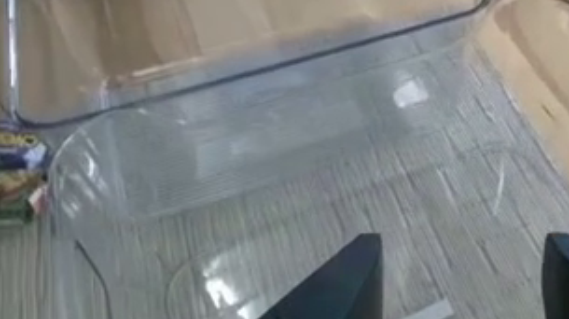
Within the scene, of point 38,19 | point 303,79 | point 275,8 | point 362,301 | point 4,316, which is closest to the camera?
point 362,301

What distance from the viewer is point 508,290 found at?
0.993 ft

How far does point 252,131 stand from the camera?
344 millimetres

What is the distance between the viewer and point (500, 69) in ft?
1.330

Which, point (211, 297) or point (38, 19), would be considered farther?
point (38, 19)

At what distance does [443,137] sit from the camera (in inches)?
14.77

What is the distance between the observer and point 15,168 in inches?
15.88

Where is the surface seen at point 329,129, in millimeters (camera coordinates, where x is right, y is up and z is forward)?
(30, 19, 388)

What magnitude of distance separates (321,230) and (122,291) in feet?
0.357

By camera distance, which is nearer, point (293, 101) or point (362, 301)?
point (362, 301)

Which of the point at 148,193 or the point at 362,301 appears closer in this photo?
the point at 362,301

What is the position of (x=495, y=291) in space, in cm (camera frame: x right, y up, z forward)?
(11.0, -6.9, 30.3)

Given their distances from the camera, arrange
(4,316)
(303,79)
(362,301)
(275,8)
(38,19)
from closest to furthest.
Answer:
1. (362,301)
2. (303,79)
3. (4,316)
4. (38,19)
5. (275,8)

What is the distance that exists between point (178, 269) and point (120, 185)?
0.073 m

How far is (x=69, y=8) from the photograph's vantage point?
507mm

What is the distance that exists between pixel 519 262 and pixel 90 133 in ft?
0.728

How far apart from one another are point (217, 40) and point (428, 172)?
7.68 inches

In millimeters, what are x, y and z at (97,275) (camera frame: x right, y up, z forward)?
(-96, -62, 350)

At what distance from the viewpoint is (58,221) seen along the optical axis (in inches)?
14.87

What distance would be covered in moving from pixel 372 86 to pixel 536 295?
143 mm

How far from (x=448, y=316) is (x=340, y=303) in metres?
0.243

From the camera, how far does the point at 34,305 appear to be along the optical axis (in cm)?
34.4

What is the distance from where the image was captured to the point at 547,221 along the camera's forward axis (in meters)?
0.324
